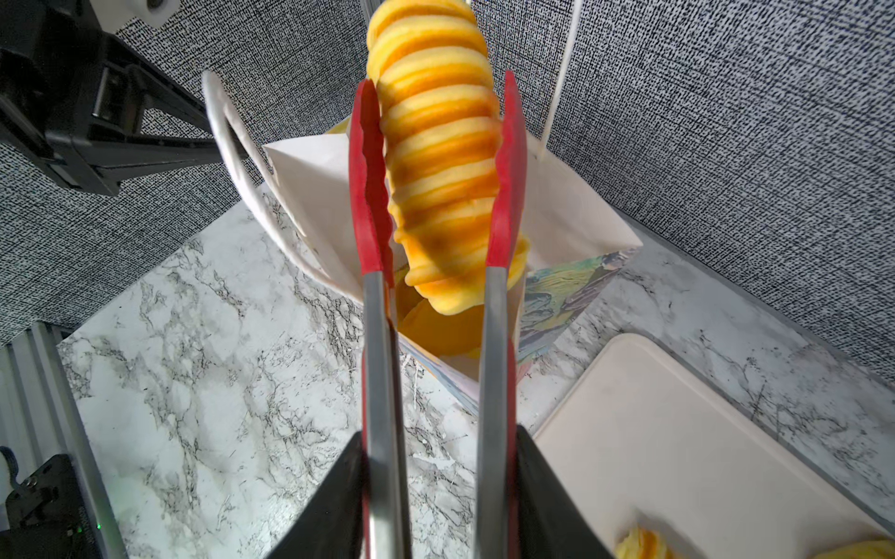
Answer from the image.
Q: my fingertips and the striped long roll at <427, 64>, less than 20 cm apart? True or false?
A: True
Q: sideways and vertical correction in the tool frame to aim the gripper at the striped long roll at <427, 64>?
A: Left by 0.5 cm and up by 10.0 cm
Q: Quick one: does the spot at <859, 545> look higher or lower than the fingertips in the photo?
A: Lower
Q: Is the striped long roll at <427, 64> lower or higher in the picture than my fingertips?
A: Higher
